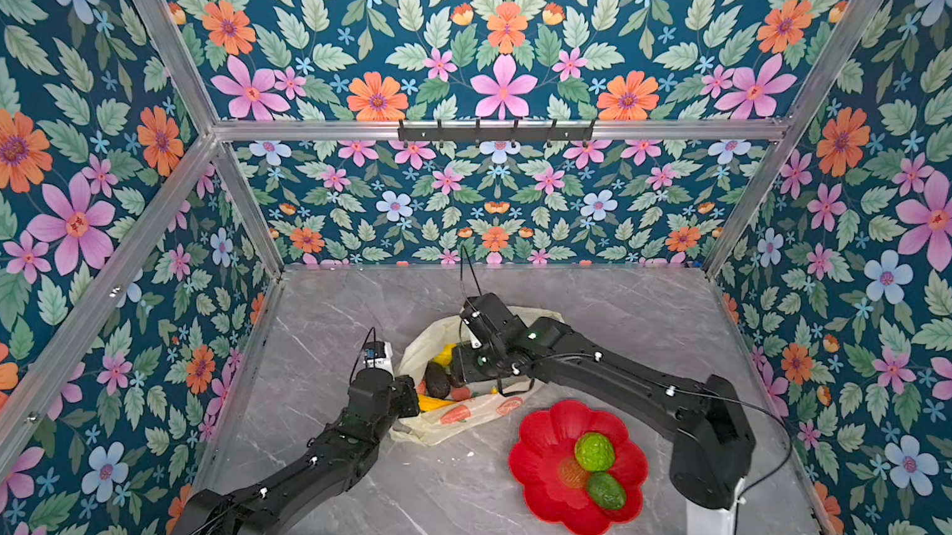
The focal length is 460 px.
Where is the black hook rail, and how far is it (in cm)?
(478, 133), 93.9 cm
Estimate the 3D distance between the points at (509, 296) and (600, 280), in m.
0.254
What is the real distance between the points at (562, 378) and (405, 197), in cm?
67.6
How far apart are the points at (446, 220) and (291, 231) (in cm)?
40.4
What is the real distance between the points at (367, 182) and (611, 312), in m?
0.670
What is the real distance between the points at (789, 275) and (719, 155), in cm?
30.2
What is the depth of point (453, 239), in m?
1.203
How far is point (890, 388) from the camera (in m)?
0.753
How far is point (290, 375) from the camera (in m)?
1.025
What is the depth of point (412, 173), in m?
1.052
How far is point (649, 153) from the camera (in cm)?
101.8
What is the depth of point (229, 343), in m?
1.066
